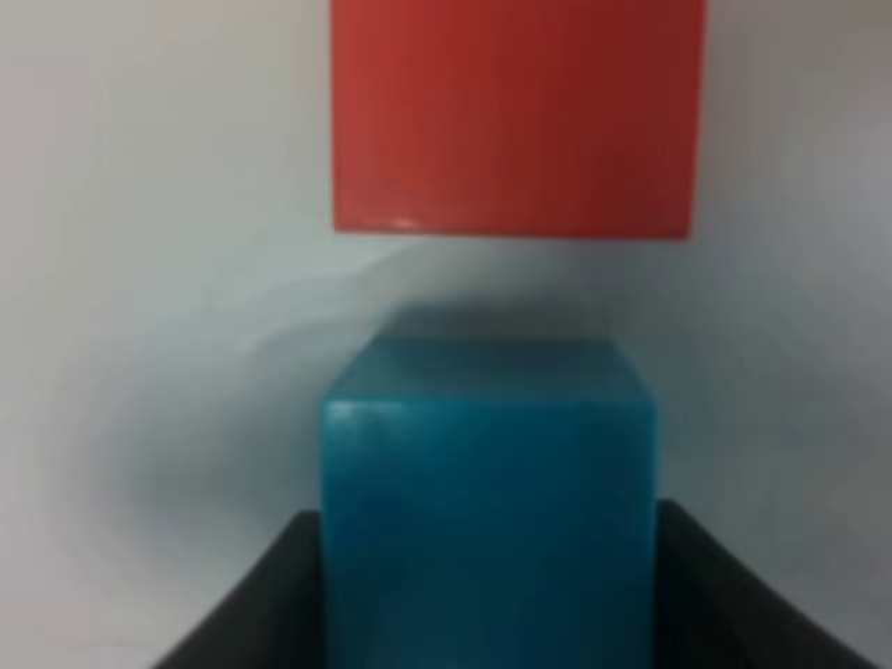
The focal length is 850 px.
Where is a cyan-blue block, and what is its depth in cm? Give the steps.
Pixel: (491, 466)
Edges: (324, 504), (654, 504)
Apparent size = 654 − 324 = 330 px
Actual size ≈ 3.9 cm
Distance from the camera = focal length × actual size / apparent size = 850 × 3.9 / 330 = 10.0 cm
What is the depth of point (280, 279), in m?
0.138
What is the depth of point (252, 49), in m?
0.133
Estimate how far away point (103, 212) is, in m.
0.138
